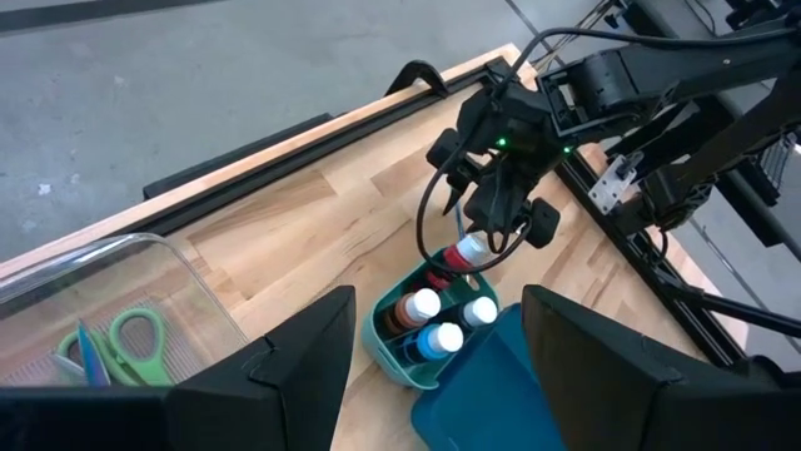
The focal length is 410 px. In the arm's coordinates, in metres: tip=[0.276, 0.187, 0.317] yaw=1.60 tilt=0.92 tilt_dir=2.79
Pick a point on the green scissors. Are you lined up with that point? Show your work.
Green scissors: at (134, 371)
Going straight down, the gripper lands at: (259, 399)
Gap right in the image ≈ -0.106 m
Gap up in the image ≈ 0.016 m
Image right, in the arm's axes = (cos(yaw), sin(yaw)) = (cos(1.60), sin(1.60)) = (-0.029, 1.000)
Image up, in the arm's axes = (-sin(yaw), cos(yaw)) = (-1.000, -0.029)
Move = gap right × image right + gap up × image up = -0.106 × (-0.029, 1.000) + 0.016 × (-1.000, -0.029) = (-0.013, -0.106) m
Goal = tip + move = (0.276, 0.187) + (-0.013, -0.106) = (0.263, 0.081) m
Distance to move = √((-0.013)² + (-0.106)²) = 0.107 m
Lined up (within 0.02 m)? 0.107 ≥ 0.02, so no
